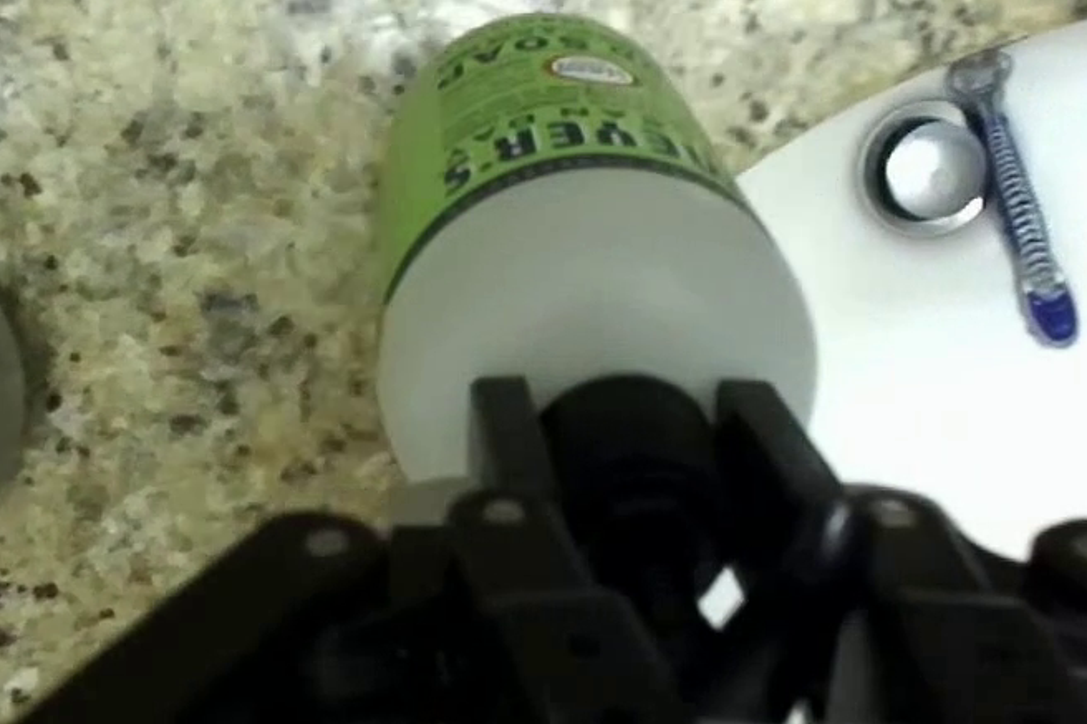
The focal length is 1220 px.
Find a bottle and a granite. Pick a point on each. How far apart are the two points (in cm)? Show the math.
Bottle: at (584, 265), depth: about 16.9 cm
Granite: at (24, 5), depth: about 31.0 cm
Offset in the image plane: about 14.3 cm
Depth offset = 31.0 - 16.9 = 14.1 cm
Distance = sqrt(offset in the image plane^2 + depth offset^2) = sqrt(14.3^2 + 14.1^2) = 20.1 cm
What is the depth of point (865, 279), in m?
0.33
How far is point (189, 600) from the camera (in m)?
0.11
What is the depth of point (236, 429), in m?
0.33
